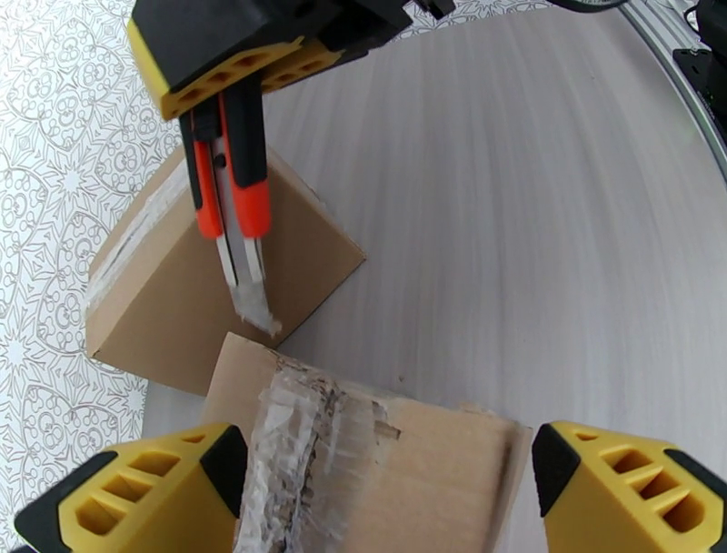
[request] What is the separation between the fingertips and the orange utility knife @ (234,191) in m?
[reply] Approximately 0.094 metres.
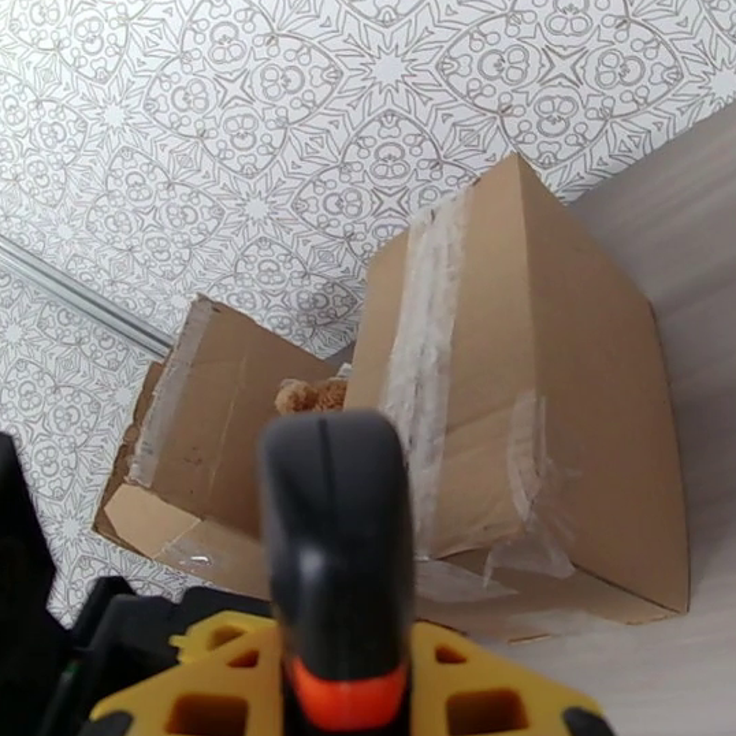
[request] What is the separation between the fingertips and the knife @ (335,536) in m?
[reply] Approximately 0.053 metres.
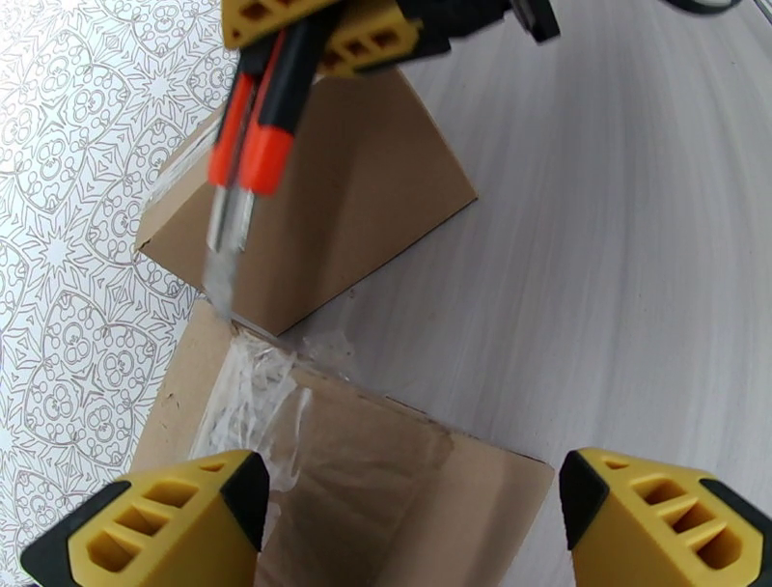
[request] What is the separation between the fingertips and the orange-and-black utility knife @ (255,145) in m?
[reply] Approximately 0.102 metres.
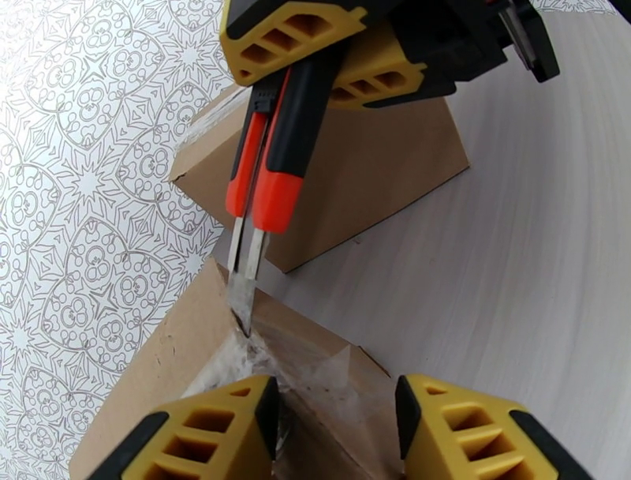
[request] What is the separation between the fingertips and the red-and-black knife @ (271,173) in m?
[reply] Approximately 0.070 metres.
